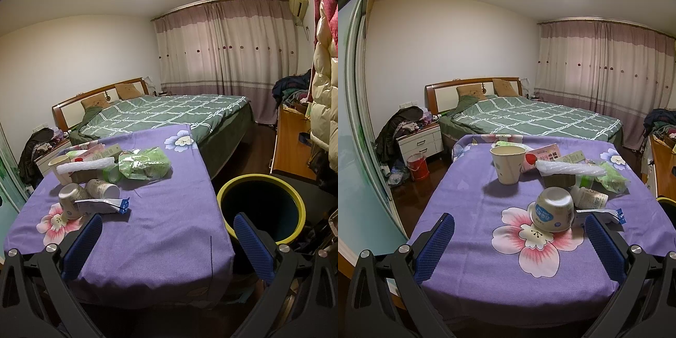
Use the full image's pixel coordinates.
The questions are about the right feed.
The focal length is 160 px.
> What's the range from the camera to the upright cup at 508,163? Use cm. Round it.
37 cm
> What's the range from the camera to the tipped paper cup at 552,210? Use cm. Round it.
26 cm
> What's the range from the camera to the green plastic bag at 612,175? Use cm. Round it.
36 cm
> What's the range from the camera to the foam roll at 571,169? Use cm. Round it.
29 cm
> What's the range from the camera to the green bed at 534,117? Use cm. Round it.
173 cm
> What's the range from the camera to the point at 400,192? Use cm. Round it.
149 cm
